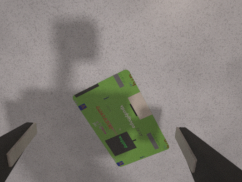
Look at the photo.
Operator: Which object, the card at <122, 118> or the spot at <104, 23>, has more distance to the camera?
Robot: card at <122, 118>
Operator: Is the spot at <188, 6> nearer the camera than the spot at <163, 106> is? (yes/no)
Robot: Yes
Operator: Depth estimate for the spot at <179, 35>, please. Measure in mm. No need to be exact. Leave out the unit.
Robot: 133
